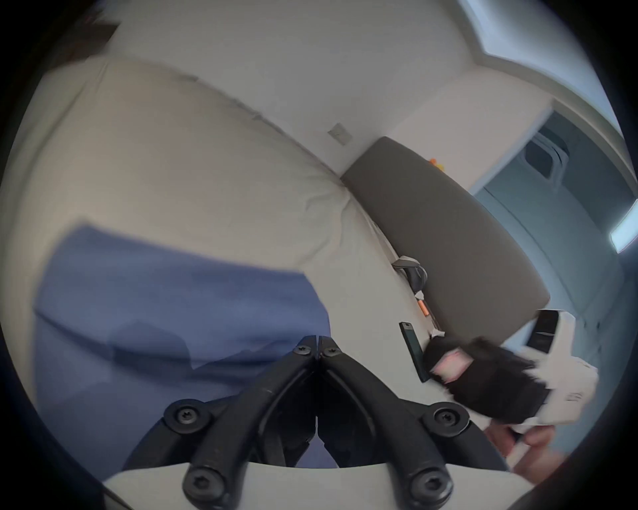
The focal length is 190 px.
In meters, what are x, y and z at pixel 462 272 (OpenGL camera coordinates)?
(0.584, -0.069, -0.630)

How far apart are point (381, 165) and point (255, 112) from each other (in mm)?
894

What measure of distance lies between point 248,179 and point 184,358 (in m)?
0.342

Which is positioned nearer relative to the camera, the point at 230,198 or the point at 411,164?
the point at 230,198

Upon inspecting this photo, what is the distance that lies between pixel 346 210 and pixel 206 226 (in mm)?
623

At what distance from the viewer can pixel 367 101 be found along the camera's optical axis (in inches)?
39.54

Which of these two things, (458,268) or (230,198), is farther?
(458,268)

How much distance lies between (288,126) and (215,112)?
2.263ft

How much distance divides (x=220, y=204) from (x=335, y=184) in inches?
32.19

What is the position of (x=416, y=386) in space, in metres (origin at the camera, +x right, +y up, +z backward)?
(0.200, -0.271, -0.296)

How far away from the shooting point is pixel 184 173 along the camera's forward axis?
220 mm

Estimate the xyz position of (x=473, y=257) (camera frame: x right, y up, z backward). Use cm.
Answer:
(62.8, -0.8, -60.7)

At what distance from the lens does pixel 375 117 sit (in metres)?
1.107

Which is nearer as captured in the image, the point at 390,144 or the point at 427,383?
the point at 427,383

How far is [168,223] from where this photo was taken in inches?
6.39

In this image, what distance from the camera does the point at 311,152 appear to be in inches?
48.54

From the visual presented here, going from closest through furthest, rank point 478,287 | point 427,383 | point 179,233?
1. point 179,233
2. point 427,383
3. point 478,287

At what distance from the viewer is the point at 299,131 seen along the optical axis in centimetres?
109.6

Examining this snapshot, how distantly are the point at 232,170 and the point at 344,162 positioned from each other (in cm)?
123.2

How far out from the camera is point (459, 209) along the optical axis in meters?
0.696

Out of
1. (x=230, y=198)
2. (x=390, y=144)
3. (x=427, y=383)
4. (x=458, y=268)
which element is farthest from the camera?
(x=390, y=144)

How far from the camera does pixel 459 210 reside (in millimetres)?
695

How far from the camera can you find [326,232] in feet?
1.474
